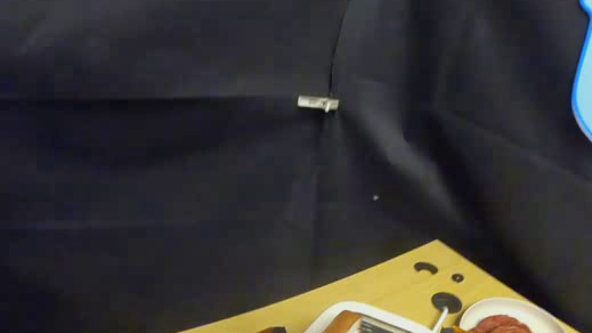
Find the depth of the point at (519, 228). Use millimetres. The point at (519, 228) sits about 594 millimetres away.
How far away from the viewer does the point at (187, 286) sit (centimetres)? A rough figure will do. 93 centimetres.
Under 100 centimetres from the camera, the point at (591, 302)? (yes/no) yes
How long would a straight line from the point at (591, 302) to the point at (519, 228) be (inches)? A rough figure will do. Around 9 inches, point to point.
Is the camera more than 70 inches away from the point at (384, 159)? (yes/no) no
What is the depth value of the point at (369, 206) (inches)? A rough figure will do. 37 inches, roughly.
